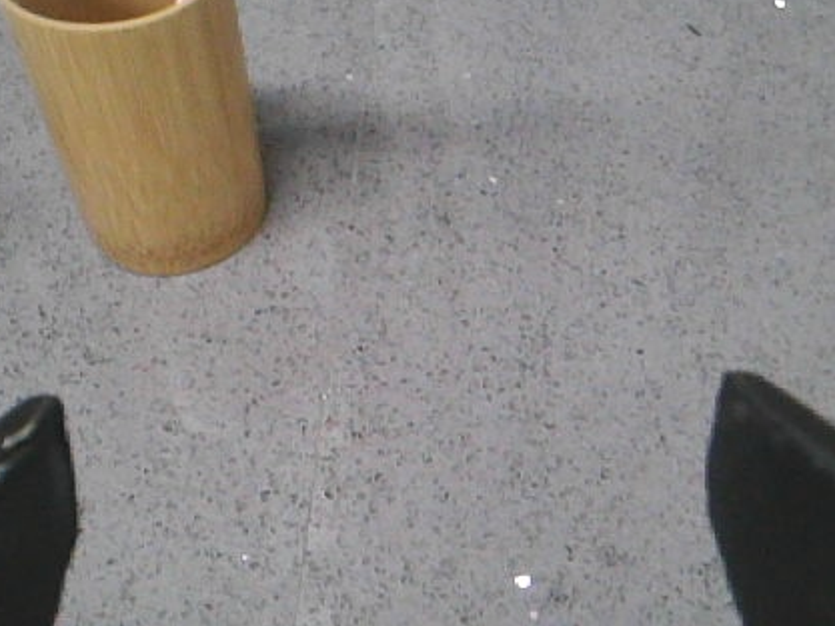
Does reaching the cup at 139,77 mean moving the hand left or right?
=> Left.
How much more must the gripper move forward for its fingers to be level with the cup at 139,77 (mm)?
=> 220 mm.
